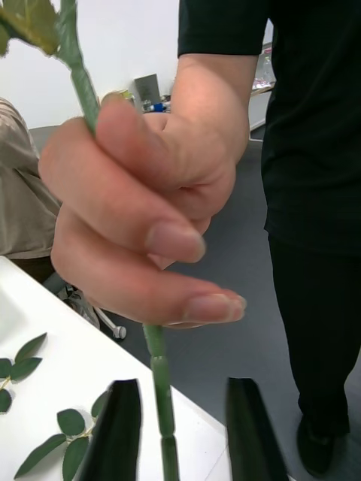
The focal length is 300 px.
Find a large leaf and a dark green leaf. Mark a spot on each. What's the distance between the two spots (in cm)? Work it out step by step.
Large leaf: pixel (68, 422), depth ≈ 44.4 cm
Dark green leaf: pixel (56, 441), depth ≈ 42.4 cm
Offset in the image plane ≈ 1.9 cm
Depth offset = 44.4 - 42.4 = 2.0 cm
Straight-line distance = √(offset in the image plane² + depth offset²) = √(1.9² + 2.0²) = 2.8 cm
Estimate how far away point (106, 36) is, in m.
2.222
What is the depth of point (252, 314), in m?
1.506
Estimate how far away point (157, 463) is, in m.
0.381
